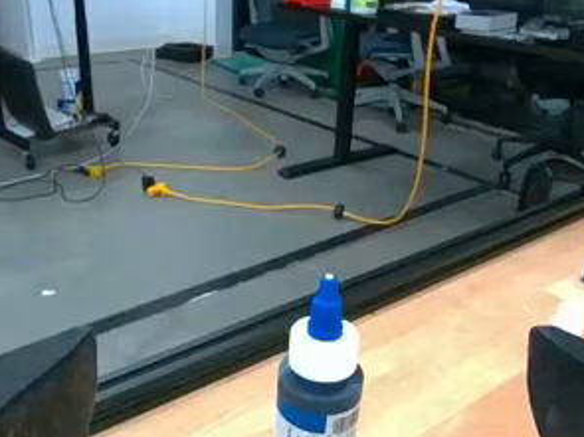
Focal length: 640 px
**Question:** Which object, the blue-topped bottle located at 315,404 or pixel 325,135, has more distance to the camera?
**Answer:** pixel 325,135

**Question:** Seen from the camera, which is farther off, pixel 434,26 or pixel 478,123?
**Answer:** pixel 478,123

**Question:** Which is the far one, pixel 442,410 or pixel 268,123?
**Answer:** pixel 268,123

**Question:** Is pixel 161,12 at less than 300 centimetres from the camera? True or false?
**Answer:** false

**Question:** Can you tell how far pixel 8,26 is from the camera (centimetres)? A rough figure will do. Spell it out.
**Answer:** three hundred eighteen centimetres

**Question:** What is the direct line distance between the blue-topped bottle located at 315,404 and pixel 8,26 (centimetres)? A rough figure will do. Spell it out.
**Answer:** three hundred forty-three centimetres

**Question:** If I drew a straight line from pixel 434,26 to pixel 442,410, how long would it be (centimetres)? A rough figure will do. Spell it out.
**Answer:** two hundred seven centimetres

